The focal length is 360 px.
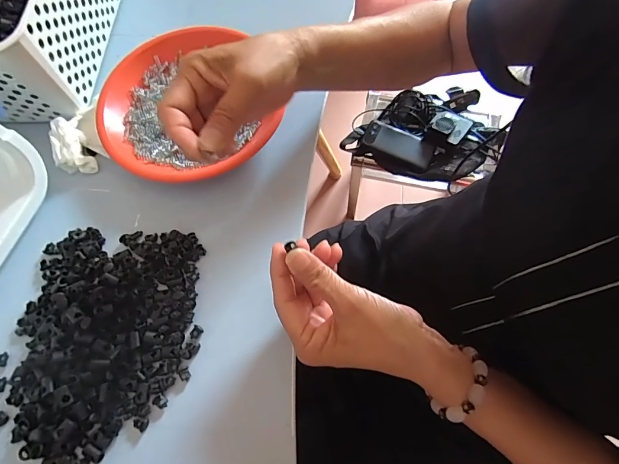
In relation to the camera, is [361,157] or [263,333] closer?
[263,333]

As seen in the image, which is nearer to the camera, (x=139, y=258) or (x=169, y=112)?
(x=169, y=112)

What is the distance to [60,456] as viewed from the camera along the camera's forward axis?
0.890 ft

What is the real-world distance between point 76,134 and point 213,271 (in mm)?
219

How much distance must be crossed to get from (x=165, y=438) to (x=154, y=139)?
28.0 cm

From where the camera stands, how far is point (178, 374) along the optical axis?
0.968 ft

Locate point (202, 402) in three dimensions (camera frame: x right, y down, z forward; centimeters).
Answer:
(-8.6, 13.7, 29.0)

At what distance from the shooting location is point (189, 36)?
1.344 ft

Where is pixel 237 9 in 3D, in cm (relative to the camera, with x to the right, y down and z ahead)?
(-10.7, -33.1, 53.5)

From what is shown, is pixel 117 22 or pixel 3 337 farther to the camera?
pixel 117 22

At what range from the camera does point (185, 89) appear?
0.266 metres

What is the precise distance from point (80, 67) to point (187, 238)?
0.230 m

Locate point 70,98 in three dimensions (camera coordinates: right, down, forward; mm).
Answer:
(-250, -140, 377)

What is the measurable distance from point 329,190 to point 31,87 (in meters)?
0.826

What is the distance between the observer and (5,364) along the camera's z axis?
1.000 ft

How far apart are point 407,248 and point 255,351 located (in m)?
0.238

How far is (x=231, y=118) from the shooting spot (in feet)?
0.852

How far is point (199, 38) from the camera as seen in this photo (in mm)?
413

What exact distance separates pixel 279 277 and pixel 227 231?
103 mm

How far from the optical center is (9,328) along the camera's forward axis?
31.7 cm

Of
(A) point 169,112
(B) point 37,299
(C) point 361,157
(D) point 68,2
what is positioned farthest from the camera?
(C) point 361,157

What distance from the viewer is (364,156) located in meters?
0.797

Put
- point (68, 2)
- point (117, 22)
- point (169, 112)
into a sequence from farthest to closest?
point (117, 22) > point (68, 2) > point (169, 112)
